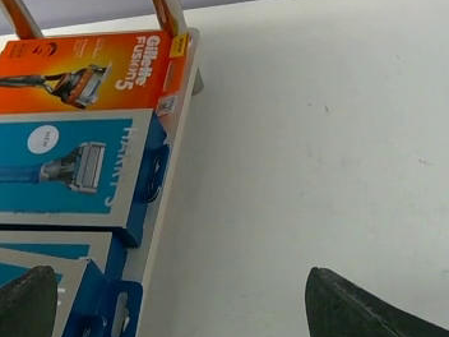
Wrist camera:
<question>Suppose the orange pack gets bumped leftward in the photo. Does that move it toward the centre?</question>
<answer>no</answer>
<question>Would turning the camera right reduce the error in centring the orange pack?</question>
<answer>no</answer>
